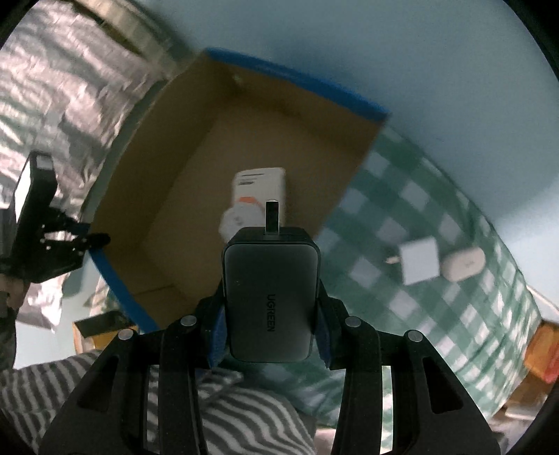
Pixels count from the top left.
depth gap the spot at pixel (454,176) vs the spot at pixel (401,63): 7.3 cm
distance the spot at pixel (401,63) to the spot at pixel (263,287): 22.3 cm
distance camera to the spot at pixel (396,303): 22.4 cm
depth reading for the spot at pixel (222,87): 24.6 cm
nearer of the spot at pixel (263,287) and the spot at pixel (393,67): the spot at pixel (263,287)
